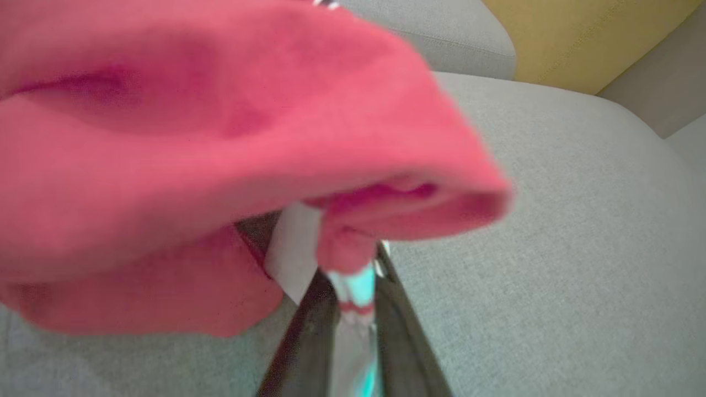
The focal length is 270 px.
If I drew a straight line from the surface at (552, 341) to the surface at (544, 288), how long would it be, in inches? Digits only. 1.7
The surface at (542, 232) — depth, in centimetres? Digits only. 26.8
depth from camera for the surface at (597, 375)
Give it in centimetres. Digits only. 20.0
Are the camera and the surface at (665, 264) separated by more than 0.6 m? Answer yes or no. no
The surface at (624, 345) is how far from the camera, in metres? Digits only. 0.224
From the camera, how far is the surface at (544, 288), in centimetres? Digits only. 23.0
